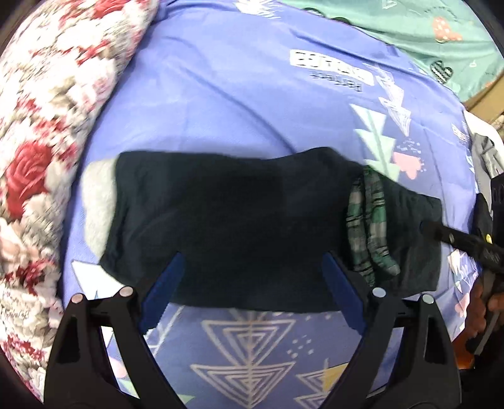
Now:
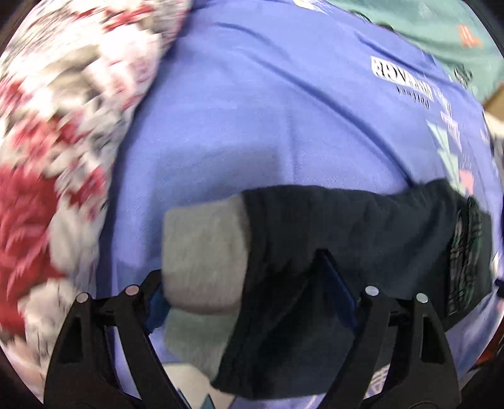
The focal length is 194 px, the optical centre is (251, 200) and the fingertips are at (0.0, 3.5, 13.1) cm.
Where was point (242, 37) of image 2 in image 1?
[177, 48]
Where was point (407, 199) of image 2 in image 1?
[265, 161]
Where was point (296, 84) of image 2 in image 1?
[203, 82]
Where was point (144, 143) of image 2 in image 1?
[101, 130]
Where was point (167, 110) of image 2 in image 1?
[118, 108]
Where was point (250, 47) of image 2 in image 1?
[178, 58]
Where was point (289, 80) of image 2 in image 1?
[198, 80]
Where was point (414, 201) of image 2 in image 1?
[275, 163]
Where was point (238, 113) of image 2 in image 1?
[156, 108]
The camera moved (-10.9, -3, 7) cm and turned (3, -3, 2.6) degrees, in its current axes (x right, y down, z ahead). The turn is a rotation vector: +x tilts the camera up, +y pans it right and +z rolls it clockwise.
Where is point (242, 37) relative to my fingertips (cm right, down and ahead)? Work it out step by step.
In image 1: (177, 48)
Lens distortion: too large to triangulate
Depth: about 17.9 cm
Right of the camera: about -1.2 cm
Down from the camera: about -20.5 cm
Offset = (right, down, depth) - fingertips = (-1.2, -20.5, 17.9) - (0.0, 3.5, 13.1) = (-1.2, -24.0, 4.8) cm
Between the fingers? no
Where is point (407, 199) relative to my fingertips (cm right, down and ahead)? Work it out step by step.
In image 1: (265, 161)
Lens distortion: too large to triangulate
Depth: about 14.0 cm
Right of the camera: about 14.8 cm
Down from the camera: about -0.1 cm
Offset = (right, down, depth) - fingertips = (14.8, -0.1, 14.0) - (0.0, 3.5, 13.1) = (14.8, -3.6, 0.9) cm
Between the fingers? no
